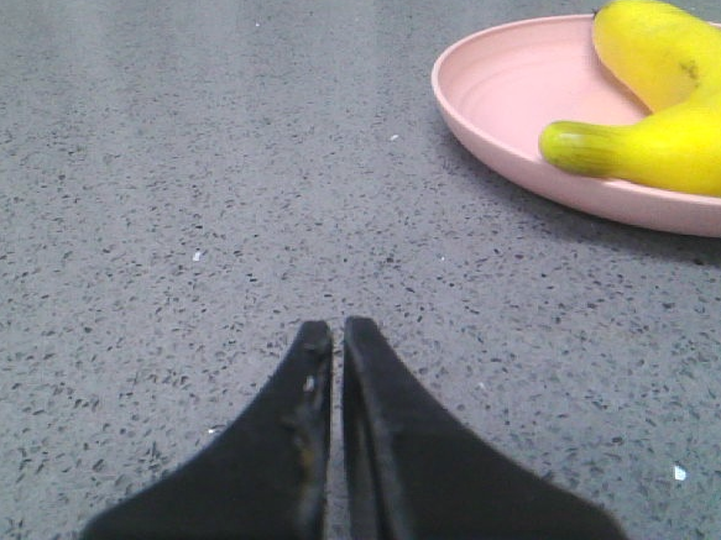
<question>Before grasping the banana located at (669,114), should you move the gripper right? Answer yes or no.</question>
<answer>yes</answer>
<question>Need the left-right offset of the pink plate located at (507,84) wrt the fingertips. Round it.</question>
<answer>10 cm to the right</answer>
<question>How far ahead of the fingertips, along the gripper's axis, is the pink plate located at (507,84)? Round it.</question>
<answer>23 cm</answer>
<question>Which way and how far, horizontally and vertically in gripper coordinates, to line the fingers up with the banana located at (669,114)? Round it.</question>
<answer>12 cm to the right, then 3 cm up</answer>
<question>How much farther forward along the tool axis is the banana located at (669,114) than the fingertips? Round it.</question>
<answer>11 cm</answer>
